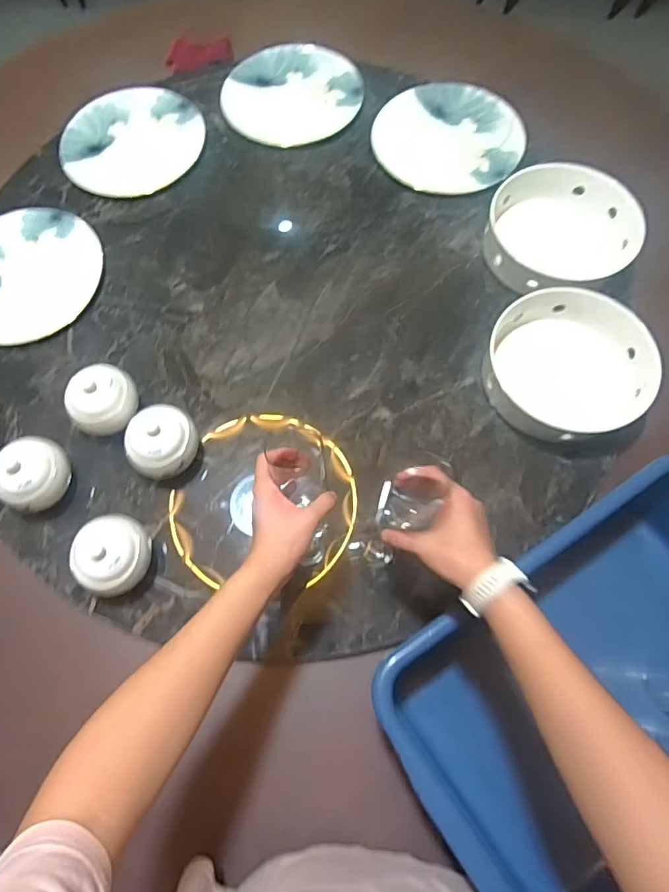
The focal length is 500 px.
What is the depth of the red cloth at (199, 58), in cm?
109.5
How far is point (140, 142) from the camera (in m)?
0.980
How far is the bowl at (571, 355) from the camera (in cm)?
77.1
